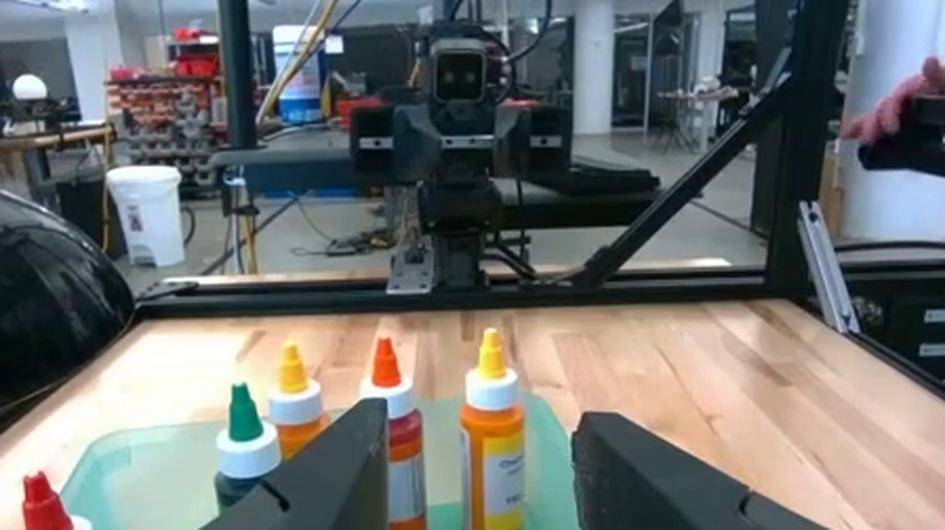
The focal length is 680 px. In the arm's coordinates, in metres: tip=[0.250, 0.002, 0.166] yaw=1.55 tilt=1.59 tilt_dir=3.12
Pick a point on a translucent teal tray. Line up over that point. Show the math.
Translucent teal tray: at (137, 486)
Spot straight below the gripper: below the picture
Gap right in the picture ≈ -0.177 m
Gap up in the picture ≈ 0.227 m
Picture right, in the arm's axes = (cos(yaw), sin(yaw)) = (cos(1.55), sin(1.55)) = (0.021, 1.000)
Picture up, in the arm's axes = (-sin(yaw), cos(yaw)) = (-1.000, 0.021)
Move = gap right × picture right + gap up × picture up = -0.177 × (0.021, 1.000) + 0.227 × (-1.000, 0.021) = (-0.231, -0.172) m
Goal = tip + move = (0.250, 0.002) + (-0.231, -0.172) = (0.019, -0.170) m
Distance to move = √((-0.231)² + (-0.172)²) = 0.288 m
Lined up before the move (within 0.02 m)? 0.288 ≥ 0.02, so no
